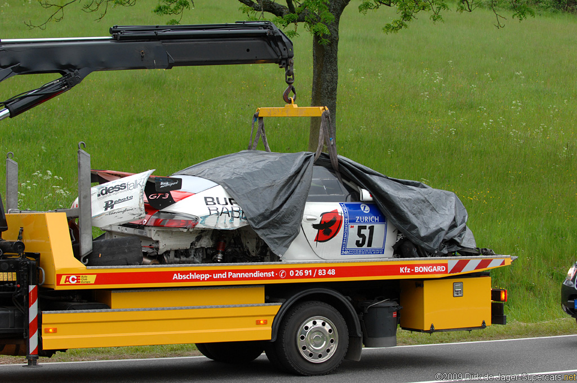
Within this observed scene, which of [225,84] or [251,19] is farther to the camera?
[225,84]

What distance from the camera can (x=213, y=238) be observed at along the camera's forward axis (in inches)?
607

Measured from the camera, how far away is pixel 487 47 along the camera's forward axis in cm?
7412

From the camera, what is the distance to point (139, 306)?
13703 millimetres

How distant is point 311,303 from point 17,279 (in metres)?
3.97

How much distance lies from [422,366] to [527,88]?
1630 inches

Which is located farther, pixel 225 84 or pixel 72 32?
pixel 72 32

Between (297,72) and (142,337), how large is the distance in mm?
41854

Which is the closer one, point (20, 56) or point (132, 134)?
point (20, 56)

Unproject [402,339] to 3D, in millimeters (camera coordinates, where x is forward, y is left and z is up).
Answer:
(21375, -1851, -2399)

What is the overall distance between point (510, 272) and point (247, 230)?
12.2 meters

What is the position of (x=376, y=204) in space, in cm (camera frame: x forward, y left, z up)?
(1680, -112, -16)

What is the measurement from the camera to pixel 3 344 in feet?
43.2

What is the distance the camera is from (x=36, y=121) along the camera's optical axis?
127 ft

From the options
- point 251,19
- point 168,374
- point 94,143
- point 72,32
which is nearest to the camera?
point 168,374

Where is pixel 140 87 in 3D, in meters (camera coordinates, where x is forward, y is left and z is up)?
(48.75, 5.47, 3.87)

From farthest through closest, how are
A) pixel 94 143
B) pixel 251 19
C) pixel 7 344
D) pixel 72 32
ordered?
pixel 72 32 → pixel 94 143 → pixel 251 19 → pixel 7 344

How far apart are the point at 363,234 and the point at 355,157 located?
1953 cm

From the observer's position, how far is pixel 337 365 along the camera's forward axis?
15609mm

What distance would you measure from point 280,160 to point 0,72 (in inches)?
164

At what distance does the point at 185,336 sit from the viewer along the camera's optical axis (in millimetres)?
13945

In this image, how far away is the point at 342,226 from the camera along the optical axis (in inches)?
637

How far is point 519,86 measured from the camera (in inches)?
2258
